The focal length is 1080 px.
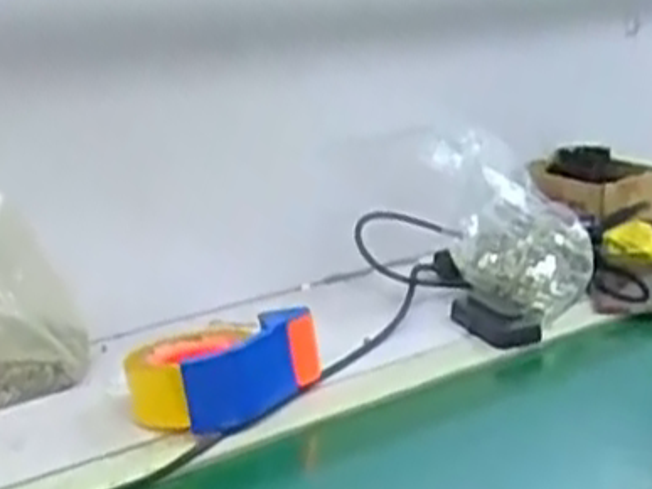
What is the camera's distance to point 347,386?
3.009 feet

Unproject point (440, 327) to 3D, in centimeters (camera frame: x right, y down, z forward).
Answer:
(11.5, 8.4, 108.1)

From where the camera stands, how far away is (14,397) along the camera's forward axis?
3.030ft

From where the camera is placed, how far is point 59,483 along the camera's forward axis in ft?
2.582

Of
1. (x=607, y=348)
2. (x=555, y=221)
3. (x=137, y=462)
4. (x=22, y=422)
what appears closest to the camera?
(x=137, y=462)

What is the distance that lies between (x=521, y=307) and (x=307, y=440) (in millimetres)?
281

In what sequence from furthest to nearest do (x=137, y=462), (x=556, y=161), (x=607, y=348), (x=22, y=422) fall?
(x=556, y=161)
(x=607, y=348)
(x=22, y=422)
(x=137, y=462)

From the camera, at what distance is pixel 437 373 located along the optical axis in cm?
93.9

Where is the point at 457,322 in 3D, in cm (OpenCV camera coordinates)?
(13.1, 7.8, 106.9)

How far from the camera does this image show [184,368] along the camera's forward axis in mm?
816

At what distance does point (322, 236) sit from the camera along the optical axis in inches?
53.85

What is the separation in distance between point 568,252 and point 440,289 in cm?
13.6

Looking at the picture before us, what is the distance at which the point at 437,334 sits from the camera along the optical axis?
107.9 cm

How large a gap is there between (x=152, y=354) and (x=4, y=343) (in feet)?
0.411

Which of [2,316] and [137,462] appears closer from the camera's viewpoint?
[137,462]

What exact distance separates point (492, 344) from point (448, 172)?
19.8 cm

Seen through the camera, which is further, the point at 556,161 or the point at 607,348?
the point at 556,161

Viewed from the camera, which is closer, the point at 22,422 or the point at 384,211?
the point at 22,422

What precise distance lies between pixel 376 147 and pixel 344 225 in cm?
17.5

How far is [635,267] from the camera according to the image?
122.1cm

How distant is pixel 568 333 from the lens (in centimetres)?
101.6

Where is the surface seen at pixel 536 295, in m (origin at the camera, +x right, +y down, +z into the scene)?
(0.208, 0.051, 1.059)

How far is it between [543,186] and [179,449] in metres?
0.600
